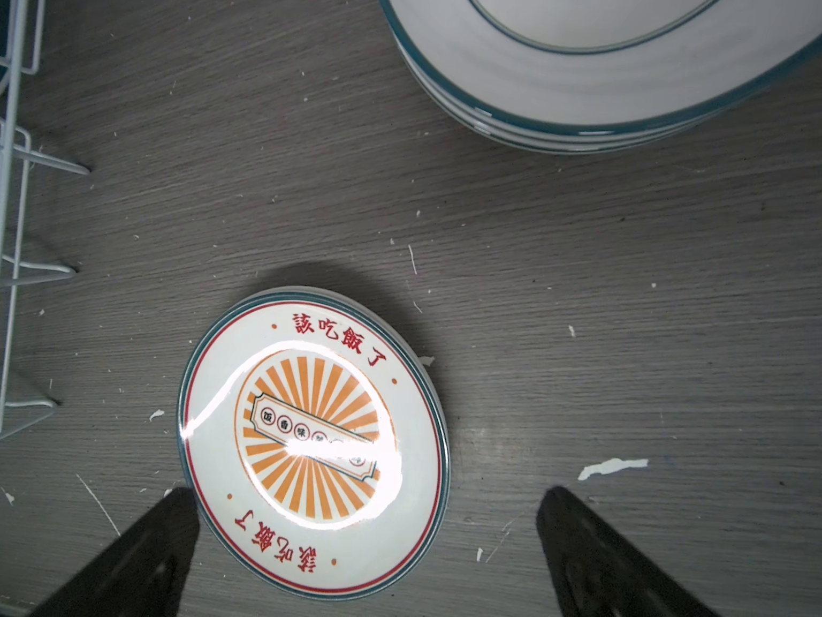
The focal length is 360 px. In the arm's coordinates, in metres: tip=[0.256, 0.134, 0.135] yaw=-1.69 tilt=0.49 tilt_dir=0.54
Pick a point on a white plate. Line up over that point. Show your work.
White plate: at (310, 419)
Going straight down, the gripper lands at: (435, 388)
Gap right in the image ≈ -0.076 m
Gap up in the image ≈ -0.028 m
Image right, in the arm's axes = (cos(yaw), sin(yaw)) = (cos(-1.69), sin(-1.69)) = (-0.119, -0.993)
Image up, in the arm's axes = (-sin(yaw), cos(yaw)) = (0.993, -0.119)
Move = gap right * image right + gap up * image up = -0.076 * (-0.119, -0.993) + (-0.028) * (0.993, -0.119) = (-0.019, 0.079) m
Goal = tip + move = (0.256, 0.134) + (-0.019, 0.079) = (0.237, 0.213) m
Distance to move = sqrt((-0.019)^2 + 0.079^2) = 0.081 m
Lined up already (within 0.02 m)? 0.081 >= 0.02, so no
